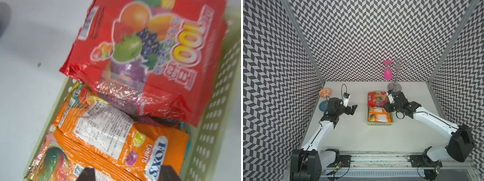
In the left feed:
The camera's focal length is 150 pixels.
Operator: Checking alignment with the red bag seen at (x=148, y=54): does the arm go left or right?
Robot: right
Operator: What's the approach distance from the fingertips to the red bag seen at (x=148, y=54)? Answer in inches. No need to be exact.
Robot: 4 in
